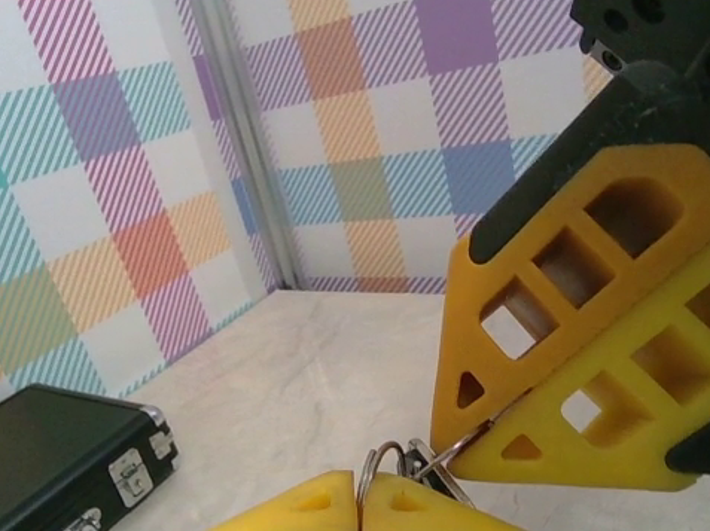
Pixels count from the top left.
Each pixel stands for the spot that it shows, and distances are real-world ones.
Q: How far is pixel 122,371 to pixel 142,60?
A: approx. 15.3 in
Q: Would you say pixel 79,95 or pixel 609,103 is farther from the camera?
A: pixel 79,95
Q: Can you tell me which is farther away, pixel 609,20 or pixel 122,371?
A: pixel 122,371
